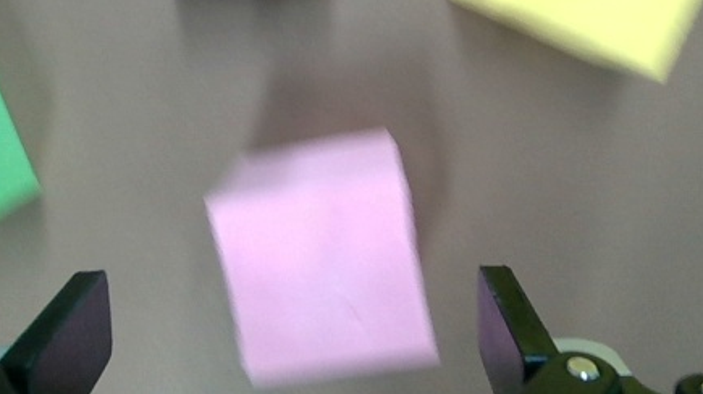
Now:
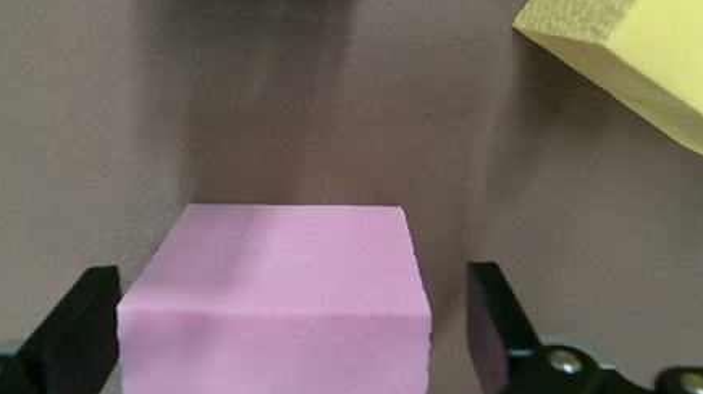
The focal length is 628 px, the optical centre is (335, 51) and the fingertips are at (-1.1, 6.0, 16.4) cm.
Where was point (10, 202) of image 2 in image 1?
[119, 179]
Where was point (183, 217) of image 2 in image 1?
[240, 162]
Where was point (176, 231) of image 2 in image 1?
[237, 169]
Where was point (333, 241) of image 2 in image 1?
[341, 153]
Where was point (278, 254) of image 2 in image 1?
[307, 168]
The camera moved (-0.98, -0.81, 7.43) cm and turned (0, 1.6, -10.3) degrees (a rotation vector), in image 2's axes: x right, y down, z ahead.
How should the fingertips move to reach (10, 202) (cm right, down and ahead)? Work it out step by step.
Same point in image 1: (119, 179)
Lens distortion: small
Corrected for the turn = (119, 179) rotated by (0, -1.6, 10.3) degrees = (80, 138)
Shift in x = 80 - 10 = 70 px
Pixels from centre = 80 - 335 = -255 px
Depth = (focal length × move right - pixels from centre × move ahead) / shift = (628 × (-0.98) - (-255) × 7.43) / 70 = (-615.44 - (-1894.65)) / 70 = 1279.21 / 70 = 18.3 cm
Right of the camera ≈ -9.6 cm
Down from the camera ≈ 4.5 cm
Offset = (right, down, depth) - fingertips = (-9.6, 4.5, 18.3) - (-1.1, 6.0, 16.4) = (-8.5, -1.5, 1.9) cm
Between the fingers? no
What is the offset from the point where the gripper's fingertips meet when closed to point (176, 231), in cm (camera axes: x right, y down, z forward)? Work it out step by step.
Same point in image 1: (237, 169)
Lens distortion: small
Corrected for the turn = (237, 169) rotated by (0, -1.6, 10.3) degrees = (199, 149)
Shift in y = 149 - 231 = -82 px
Pixels from centre = 149 - 51 = 98 px
Depth = (focal length × move down - pixels from centre × move ahead) / shift = (628 × (-0.81) - 98 × 7.43) / (-82) = (-508.68 - 728.14) / (-82) = -1236.82 / (-82) = 15.1 cm
Right of the camera = (x - centre x) × depth / focal length = (176 - 335) × 15.1 / 628 = -3.8 cm
Down from the camera = (y - centre y) × depth / focal length = (231 - 51) × 15.1 / 628 = 4.3 cm
Offset = (right, down, depth) - fingertips = (-3.8, 4.3, 15.1) - (-1.1, 6.0, 16.4) = (-2.7, -1.7, -1.3) cm
Between the fingers? maybe
